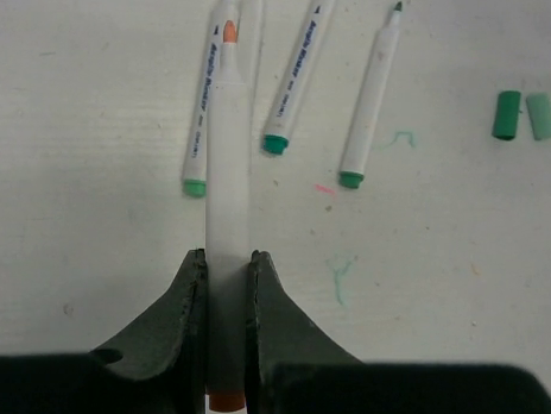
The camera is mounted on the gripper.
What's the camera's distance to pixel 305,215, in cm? ~24.3 cm
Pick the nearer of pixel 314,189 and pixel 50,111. Pixel 50,111
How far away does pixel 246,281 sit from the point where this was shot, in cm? ~12.5 cm
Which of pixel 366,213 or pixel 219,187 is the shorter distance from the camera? Pixel 219,187
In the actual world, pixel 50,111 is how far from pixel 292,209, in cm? ~12.3 cm
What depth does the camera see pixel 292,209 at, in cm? ~24.0 cm
